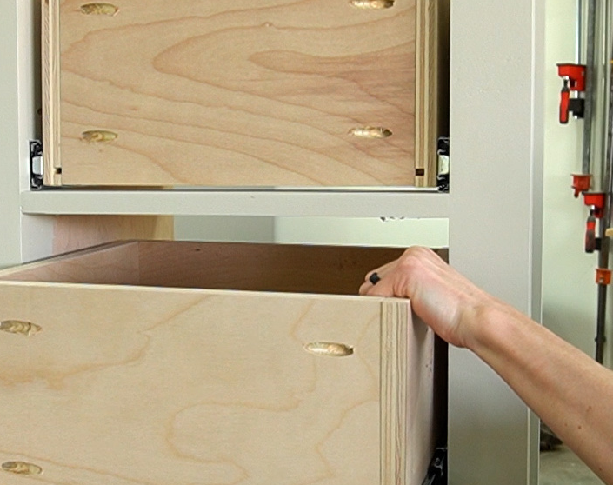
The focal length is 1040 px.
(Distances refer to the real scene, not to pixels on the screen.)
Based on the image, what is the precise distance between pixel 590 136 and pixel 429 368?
2929 mm

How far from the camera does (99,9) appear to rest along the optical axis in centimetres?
124

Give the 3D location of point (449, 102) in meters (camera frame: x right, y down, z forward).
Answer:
(0.15, -0.15, 1.12)

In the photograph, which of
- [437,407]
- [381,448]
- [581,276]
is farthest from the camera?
[581,276]

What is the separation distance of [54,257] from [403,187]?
49 cm

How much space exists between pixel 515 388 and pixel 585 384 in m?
0.09

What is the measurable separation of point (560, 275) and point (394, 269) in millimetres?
3045

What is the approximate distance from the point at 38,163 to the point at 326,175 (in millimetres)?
375

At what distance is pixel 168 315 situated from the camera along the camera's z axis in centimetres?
102

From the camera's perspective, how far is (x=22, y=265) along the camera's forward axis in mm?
1274

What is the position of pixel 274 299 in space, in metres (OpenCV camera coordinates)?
(-0.03, 0.05, 0.98)

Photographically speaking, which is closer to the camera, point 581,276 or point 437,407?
point 437,407

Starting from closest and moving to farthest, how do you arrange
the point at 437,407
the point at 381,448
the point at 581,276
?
the point at 381,448 < the point at 437,407 < the point at 581,276

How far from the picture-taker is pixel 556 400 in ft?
2.92

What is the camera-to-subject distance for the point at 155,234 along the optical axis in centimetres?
177

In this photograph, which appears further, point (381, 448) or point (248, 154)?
point (248, 154)

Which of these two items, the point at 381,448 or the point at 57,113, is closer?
the point at 381,448

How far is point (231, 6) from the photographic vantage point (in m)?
1.18

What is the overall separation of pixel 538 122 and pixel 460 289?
0.23m

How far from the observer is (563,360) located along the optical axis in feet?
2.97

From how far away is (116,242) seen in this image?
5.11 feet

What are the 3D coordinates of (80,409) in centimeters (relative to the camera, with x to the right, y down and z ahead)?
(-23, 17, 106)

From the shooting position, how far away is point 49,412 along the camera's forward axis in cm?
108
